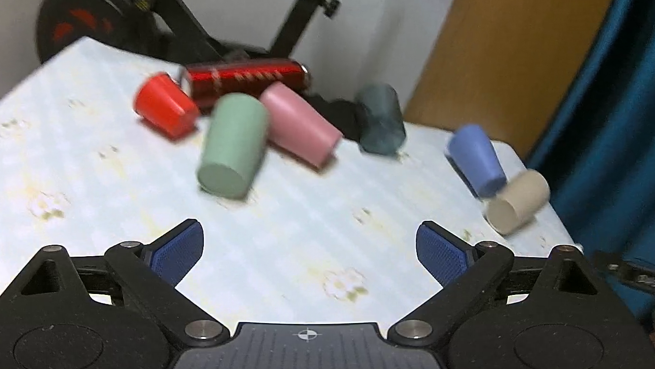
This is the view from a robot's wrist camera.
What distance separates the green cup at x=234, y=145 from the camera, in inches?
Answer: About 14.1 in.
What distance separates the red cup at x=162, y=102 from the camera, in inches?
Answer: About 15.2 in.
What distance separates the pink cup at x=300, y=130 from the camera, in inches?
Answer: About 16.6 in.
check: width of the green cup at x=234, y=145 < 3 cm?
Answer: Nope.
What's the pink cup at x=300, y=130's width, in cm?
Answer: About 6.1 cm.
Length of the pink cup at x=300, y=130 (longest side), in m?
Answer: About 0.109 m.
